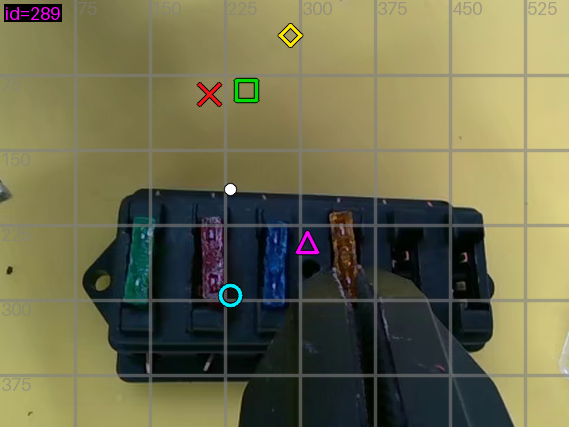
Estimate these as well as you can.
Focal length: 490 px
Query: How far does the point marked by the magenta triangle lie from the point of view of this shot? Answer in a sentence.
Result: The point marked by the magenta triangle sits about 0.125 meters away.
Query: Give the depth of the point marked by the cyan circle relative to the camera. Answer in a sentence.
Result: I'd estimate 0.119 meters.
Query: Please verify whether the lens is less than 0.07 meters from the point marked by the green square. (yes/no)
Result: No.
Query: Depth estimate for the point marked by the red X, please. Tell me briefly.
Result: Estimated at 0.158 meters.
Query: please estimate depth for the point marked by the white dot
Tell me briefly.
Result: 0.150 meters from the camera.
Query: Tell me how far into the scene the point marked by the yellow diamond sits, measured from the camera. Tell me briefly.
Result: Estimated at 0.167 meters.
